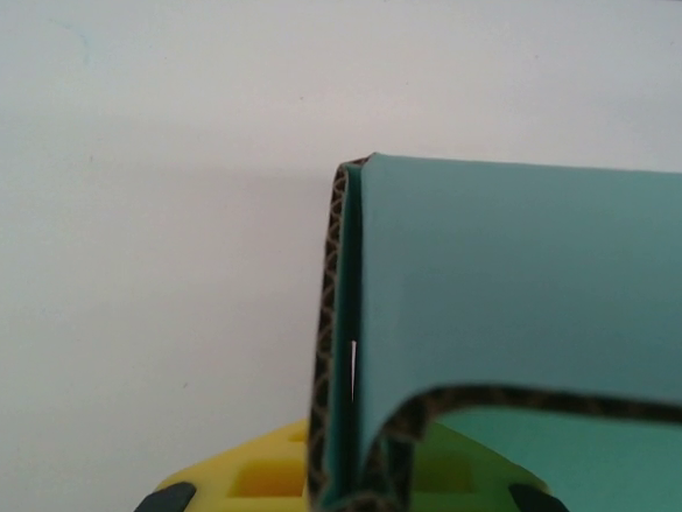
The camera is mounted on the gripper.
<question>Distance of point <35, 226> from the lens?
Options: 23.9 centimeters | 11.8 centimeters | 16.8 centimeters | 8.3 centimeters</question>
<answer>23.9 centimeters</answer>
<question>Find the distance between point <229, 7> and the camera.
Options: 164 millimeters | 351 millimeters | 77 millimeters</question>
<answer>351 millimeters</answer>
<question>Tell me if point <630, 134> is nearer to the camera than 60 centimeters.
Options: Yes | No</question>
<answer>Yes</answer>
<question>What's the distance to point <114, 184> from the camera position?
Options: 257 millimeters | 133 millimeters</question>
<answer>257 millimeters</answer>
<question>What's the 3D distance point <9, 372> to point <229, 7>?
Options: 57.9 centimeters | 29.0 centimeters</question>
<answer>29.0 centimeters</answer>
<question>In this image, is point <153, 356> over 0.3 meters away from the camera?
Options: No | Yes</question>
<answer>No</answer>
